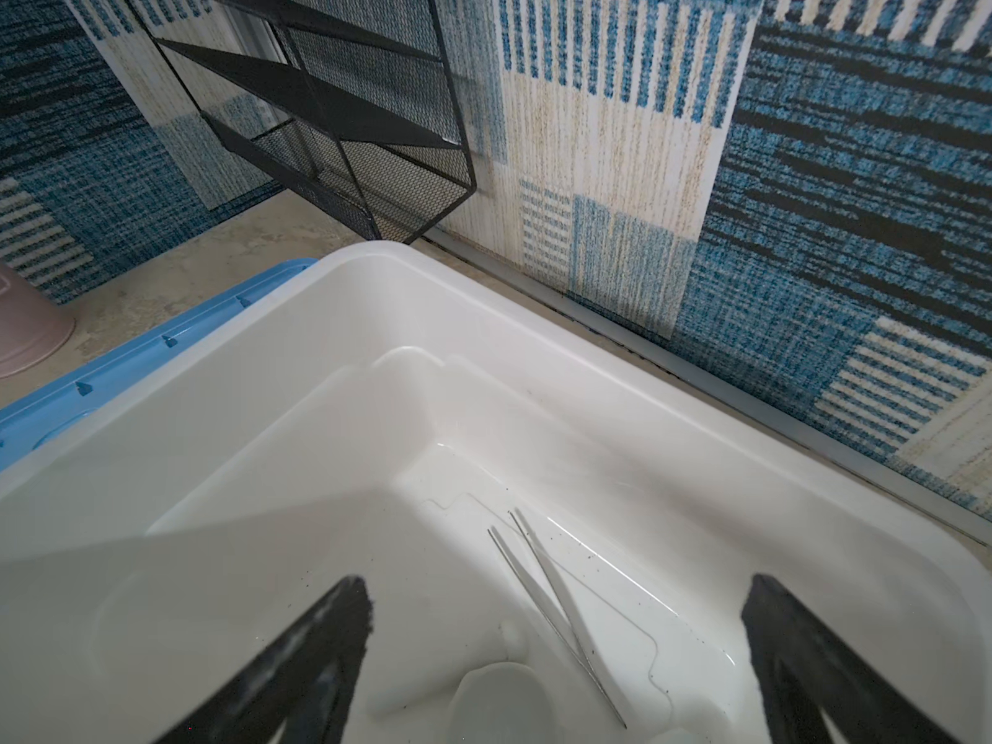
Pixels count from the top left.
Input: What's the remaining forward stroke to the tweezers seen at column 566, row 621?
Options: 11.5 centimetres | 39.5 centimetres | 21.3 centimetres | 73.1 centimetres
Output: 11.5 centimetres
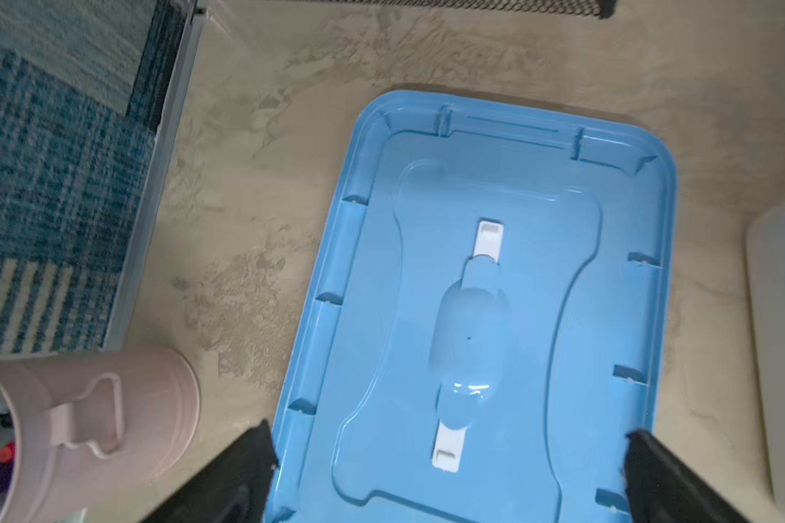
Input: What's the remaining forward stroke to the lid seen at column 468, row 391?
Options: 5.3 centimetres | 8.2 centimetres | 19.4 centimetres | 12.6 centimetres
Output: 12.6 centimetres
